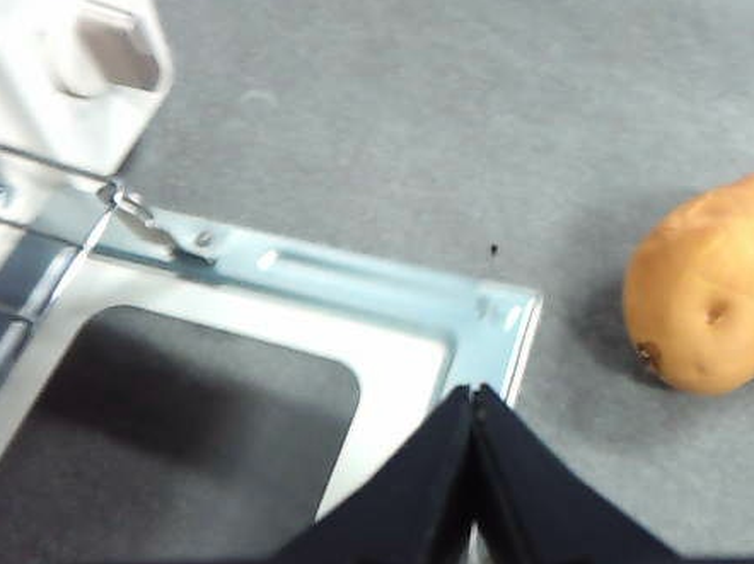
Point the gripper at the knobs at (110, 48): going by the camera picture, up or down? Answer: Shift up.
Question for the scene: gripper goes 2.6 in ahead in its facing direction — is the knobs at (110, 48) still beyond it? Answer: yes
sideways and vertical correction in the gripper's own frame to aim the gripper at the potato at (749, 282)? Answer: Move 3 in to the right and 1 in down.
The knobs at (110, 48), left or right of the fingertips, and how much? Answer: Approximately 4 in to the left.
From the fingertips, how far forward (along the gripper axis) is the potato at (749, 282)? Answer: 5 in in the pointing direction.
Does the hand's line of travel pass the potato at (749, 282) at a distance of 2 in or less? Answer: no
